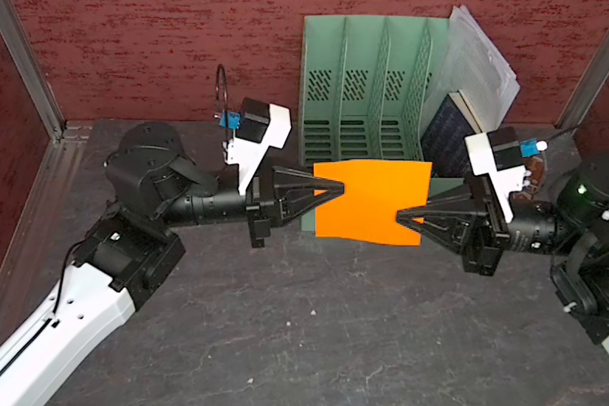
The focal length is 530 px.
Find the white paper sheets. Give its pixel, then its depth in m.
(468, 63), 1.008 m
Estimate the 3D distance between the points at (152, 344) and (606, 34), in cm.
105.5
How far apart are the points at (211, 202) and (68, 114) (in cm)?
85.5
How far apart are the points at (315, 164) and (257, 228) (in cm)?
8.7
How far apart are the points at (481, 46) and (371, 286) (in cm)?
47.7
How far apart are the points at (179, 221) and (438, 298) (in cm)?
58.8
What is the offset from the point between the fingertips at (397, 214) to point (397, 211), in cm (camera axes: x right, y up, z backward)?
0.0, 0.3, 0.1
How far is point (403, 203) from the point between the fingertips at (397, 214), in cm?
1.5
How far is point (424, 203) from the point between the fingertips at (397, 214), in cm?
3.2
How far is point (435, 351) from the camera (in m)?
0.903
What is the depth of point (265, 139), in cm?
50.0
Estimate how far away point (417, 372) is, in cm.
88.1
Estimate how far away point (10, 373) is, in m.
0.430
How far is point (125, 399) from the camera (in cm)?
84.9
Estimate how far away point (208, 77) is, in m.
1.171
